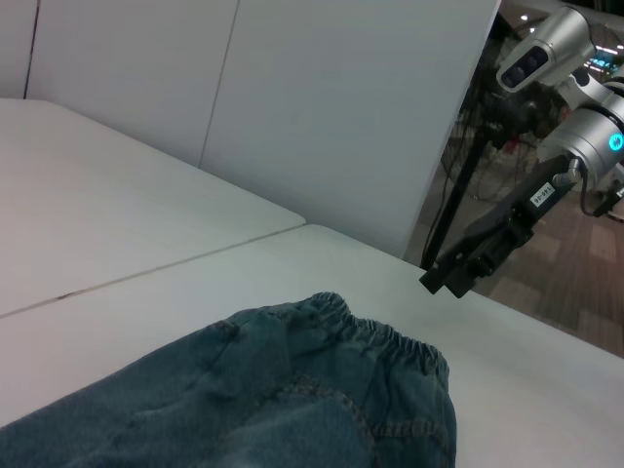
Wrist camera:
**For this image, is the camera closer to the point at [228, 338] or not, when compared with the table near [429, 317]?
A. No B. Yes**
B

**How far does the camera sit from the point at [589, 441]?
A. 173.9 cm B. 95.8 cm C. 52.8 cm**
C

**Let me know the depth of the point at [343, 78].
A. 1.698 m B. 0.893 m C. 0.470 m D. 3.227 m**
B

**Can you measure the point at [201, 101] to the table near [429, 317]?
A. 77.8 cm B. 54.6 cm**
B

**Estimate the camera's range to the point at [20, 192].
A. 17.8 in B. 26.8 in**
B

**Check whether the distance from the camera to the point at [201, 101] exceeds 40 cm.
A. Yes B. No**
A

